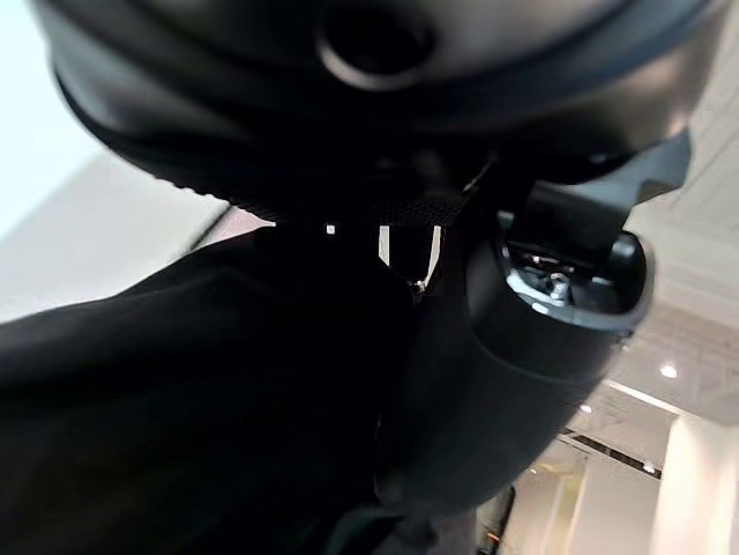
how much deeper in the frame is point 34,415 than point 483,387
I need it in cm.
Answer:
2.9 cm
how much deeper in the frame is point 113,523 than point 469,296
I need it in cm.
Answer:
2.6 cm
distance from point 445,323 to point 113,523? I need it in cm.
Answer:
10.4 cm
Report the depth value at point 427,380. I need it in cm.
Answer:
8.2 cm
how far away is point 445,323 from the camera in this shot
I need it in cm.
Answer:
7.4 cm
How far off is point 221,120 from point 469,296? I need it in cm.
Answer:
5.4 cm
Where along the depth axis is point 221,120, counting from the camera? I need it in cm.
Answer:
6.0 cm
